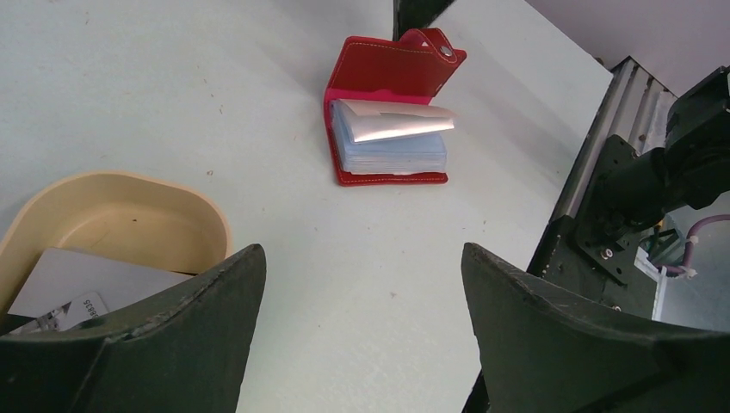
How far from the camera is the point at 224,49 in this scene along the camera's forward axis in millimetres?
321

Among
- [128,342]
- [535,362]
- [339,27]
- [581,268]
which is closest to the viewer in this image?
[128,342]

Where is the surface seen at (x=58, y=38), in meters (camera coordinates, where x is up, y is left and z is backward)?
(0.127, 0.230, -0.274)

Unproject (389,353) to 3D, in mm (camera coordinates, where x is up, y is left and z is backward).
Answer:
(-102, -16, -259)

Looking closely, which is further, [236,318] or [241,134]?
[241,134]

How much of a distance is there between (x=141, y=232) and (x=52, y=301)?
0.193 feet

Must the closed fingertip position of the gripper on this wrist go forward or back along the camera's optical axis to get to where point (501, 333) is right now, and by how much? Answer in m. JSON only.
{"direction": "back", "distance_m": 0.043}

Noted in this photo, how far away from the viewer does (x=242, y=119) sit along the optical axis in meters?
0.30

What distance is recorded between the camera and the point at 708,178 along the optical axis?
0.30 m

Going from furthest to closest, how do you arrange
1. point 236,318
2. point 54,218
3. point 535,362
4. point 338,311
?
point 338,311, point 54,218, point 236,318, point 535,362

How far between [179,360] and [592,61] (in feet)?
2.11

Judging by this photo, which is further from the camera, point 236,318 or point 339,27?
point 339,27

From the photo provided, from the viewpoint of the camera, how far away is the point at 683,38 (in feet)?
1.75

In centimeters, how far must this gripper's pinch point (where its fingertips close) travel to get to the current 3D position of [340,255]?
13.0

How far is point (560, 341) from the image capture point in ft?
0.24

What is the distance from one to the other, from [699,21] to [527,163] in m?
0.38

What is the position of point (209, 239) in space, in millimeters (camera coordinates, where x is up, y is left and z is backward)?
(-21, 103, -241)

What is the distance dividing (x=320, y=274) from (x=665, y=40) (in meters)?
0.63

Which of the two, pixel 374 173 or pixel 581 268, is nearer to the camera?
pixel 374 173

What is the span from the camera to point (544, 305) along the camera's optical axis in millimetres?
84

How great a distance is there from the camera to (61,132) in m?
0.25

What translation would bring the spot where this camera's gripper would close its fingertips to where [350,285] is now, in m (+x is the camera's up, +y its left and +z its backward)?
(-0.039, 0.010, -0.121)

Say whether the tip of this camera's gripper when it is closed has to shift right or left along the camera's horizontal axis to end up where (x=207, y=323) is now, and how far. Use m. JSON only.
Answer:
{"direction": "left", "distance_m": 0.039}

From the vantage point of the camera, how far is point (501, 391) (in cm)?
10.7

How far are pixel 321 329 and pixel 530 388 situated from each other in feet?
0.59

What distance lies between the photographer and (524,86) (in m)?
0.45

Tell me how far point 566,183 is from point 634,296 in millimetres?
131
